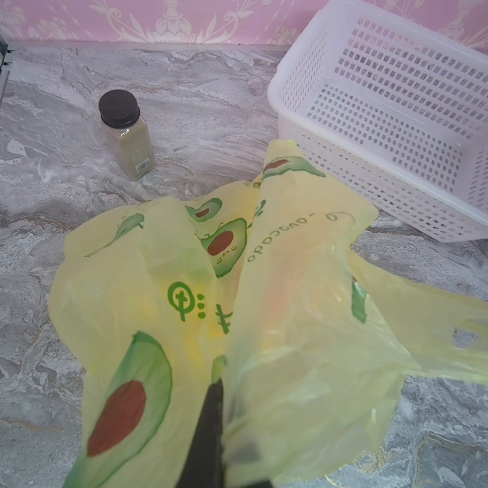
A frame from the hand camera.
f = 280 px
Looking at the picture, what's the actual width of the small bottle at 125,128? Answer in cm. Just the number.

4.7

Tell me the distance between the small bottle at 125,128 and the white perforated basket at 389,100. Answer in cm. Just the number.

41.6

